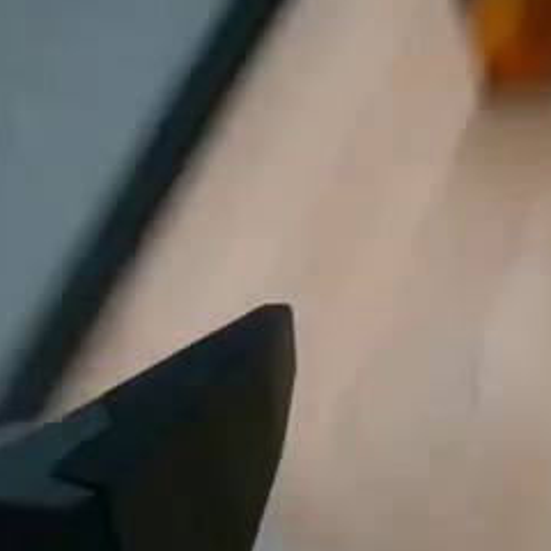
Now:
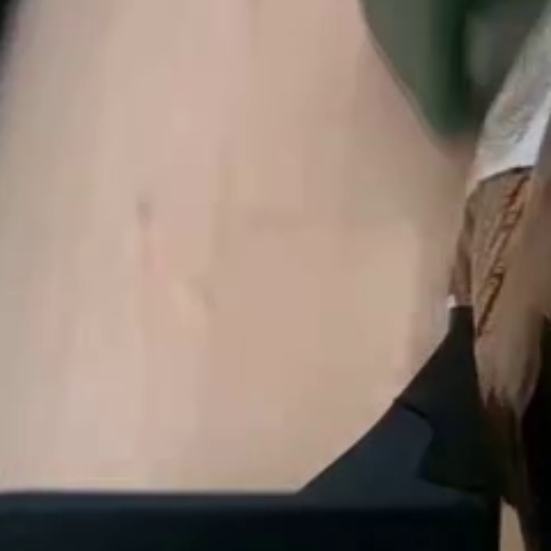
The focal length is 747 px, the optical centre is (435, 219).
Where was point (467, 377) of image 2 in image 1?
on the gripper
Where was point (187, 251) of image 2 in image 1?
[403, 13]
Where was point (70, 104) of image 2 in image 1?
out of view
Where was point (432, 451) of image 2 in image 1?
on the gripper
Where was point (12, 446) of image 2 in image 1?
[308, 68]
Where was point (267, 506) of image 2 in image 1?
on the gripper
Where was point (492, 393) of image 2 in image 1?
on the gripper
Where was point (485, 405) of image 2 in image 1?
on the gripper
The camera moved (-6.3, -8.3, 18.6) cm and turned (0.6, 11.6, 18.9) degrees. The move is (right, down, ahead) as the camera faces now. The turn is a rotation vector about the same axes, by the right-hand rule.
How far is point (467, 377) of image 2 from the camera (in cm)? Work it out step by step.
In image 1: it moves with the camera, so can't triangulate
Estimated depth ≈ 8.0 cm
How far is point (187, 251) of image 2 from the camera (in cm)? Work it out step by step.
In image 1: (403, 13)
Lens distortion: small
Without the rotation = (403, 13) rotated by (-0.6, -11.6, -18.9) degrees = (184, 61)
Parallax in y = 61 - 251 = -190 px
Pixels from centre = 61 - 219 = -158 px
Depth = (focal length × move down - pixels from centre × move ahead) / parallax = (747 × (-8.3) - (-158) × 18.6) / (-190) = (-6200.1 - (-2938.8)) / (-190) = -3261.3 / (-190) = 17.2 cm
